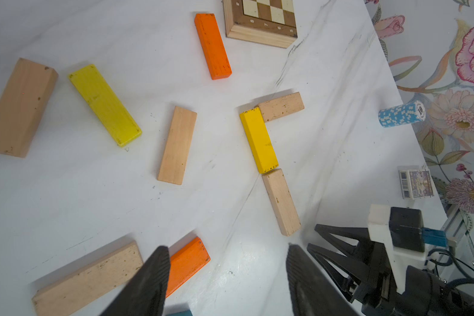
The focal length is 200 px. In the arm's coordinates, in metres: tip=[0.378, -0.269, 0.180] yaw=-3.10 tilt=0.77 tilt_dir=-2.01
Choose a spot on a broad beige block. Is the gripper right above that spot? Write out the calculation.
Broad beige block: at (17, 107)
Where the gripper would land: (173, 213)
Gap right in the picture: about -0.152 m
Gap up in the picture: about 0.100 m
Picture right, in the arm's axes = (cos(yaw), sin(yaw)) = (cos(-3.10), sin(-3.10)) = (-0.999, -0.042)
Picture up, in the arm's axes = (-sin(yaw), cos(yaw)) = (0.042, -0.999)
Move = gap right * picture right + gap up * picture up = -0.152 * (-0.999, -0.042) + 0.100 * (0.042, -0.999) = (0.156, -0.094) m
Target = tip + move = (0.378, -0.269) + (0.156, -0.094) = (0.534, -0.363) m
Distance to move = sqrt(0.156^2 + (-0.094)^2) = 0.182 m
Lined up (within 0.02 m)? 0.182 >= 0.02, so no
